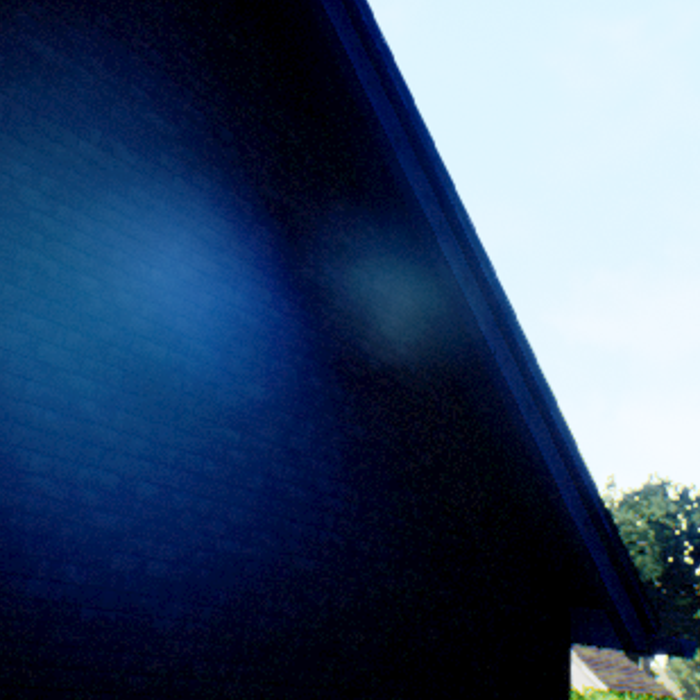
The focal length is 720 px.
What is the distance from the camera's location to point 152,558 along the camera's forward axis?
3429 mm

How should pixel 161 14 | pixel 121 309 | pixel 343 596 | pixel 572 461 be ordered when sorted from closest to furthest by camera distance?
pixel 121 309 → pixel 161 14 → pixel 343 596 → pixel 572 461

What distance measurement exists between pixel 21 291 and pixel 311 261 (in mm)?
1901

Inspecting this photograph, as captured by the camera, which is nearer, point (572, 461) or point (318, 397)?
point (318, 397)

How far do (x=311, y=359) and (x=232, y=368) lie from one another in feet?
2.04

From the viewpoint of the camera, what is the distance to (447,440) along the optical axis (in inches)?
209

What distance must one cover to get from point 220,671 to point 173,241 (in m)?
2.16

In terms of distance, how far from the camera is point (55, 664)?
9.94ft

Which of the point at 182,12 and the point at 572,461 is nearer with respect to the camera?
the point at 182,12

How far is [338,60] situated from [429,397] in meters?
2.38

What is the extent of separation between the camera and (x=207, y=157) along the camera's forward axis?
4.04 meters

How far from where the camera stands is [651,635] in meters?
5.88

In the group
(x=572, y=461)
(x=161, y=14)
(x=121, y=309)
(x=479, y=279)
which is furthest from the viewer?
(x=572, y=461)

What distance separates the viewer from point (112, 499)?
10.9 feet

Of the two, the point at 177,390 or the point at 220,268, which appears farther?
the point at 220,268

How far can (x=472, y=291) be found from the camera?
4.92 meters

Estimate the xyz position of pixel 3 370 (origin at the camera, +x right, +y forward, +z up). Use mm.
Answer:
(-1482, 3020, -84)

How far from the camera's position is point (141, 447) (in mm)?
3466

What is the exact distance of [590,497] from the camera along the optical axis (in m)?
5.47

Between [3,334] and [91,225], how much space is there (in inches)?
27.8

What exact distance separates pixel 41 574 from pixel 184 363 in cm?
118

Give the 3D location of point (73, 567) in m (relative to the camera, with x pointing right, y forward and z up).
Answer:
(-1.19, 3.14, -0.93)

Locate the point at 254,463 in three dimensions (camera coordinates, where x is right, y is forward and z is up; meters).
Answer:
(-0.52, 3.97, -0.60)
